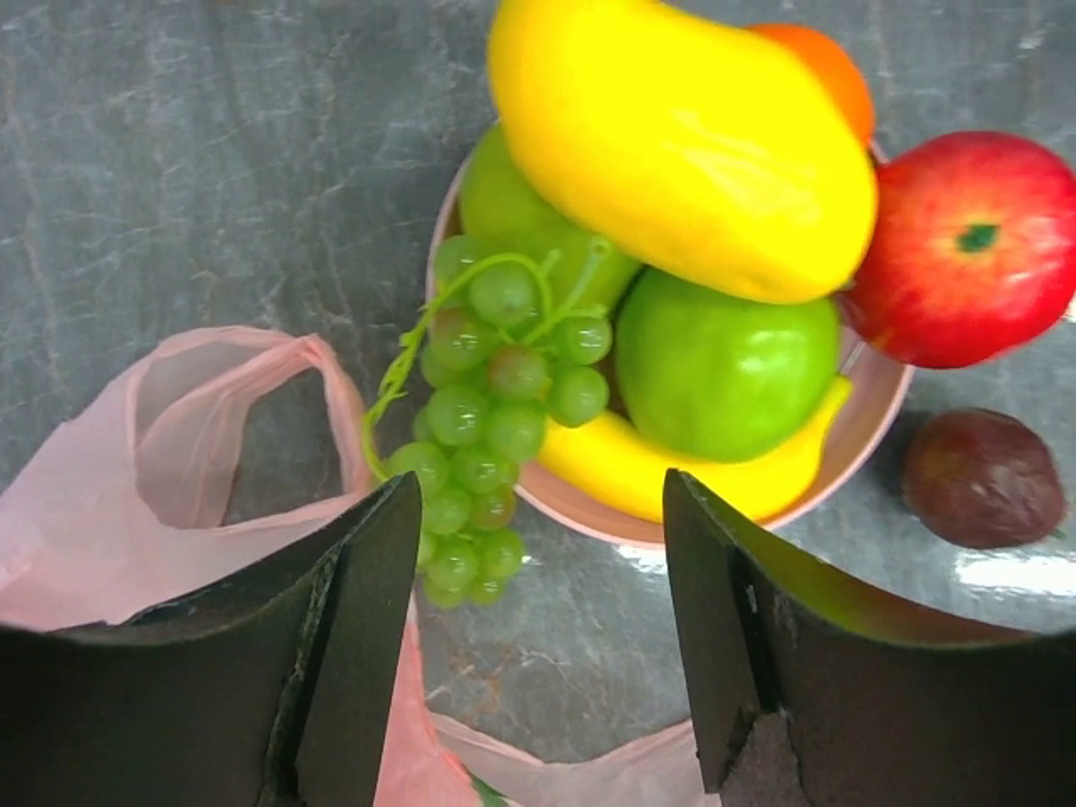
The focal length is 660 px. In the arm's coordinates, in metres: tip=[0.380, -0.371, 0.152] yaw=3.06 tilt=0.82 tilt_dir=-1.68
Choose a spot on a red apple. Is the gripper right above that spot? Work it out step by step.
Red apple: at (965, 276)
Spot straight below the gripper: (537, 456)
Gap right in the picture ≈ 0.129 m
Gap up in the picture ≈ 0.054 m
Picture right, in the arm's axes = (cos(yaw), sin(yaw)) = (cos(3.06), sin(3.06)) = (-0.997, 0.082)
Picture up, in the arm's axes = (-sin(yaw), cos(yaw)) = (-0.082, -0.997)
Move = gap right · picture right + gap up · picture up = 0.129 · (-0.997, 0.082) + 0.054 · (-0.082, -0.997) = (-0.133, -0.043) m
New position = tip + move = (0.380, -0.371) + (-0.133, -0.043) = (0.247, -0.414) m
Length of the move = √((-0.133)² + (-0.043)²) = 0.140 m
Lined up (within 0.02 m)? 0.140 ≥ 0.02, so no
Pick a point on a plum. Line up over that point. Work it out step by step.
Plum: at (984, 488)
Spot straight below the gripper: (537, 456)
Gap right in the picture ≈ 0.173 m
Gap up in the picture ≈ -0.020 m
Picture right, in the arm's axes = (cos(yaw), sin(yaw)) = (cos(3.06), sin(3.06)) = (-0.997, 0.082)
Picture up, in the arm's axes = (-sin(yaw), cos(yaw)) = (-0.082, -0.997)
Move = gap right · picture right + gap up · picture up = 0.173 · (-0.997, 0.082) + (-0.020) · (-0.082, -0.997) = (-0.171, 0.034) m
New position = tip + move = (0.380, -0.371) + (-0.171, 0.034) = (0.209, -0.337) m
Length of the move = √((-0.171)² + 0.034²) = 0.174 m
Already lined up (within 0.02 m)? 0.174 ≥ 0.02, so no
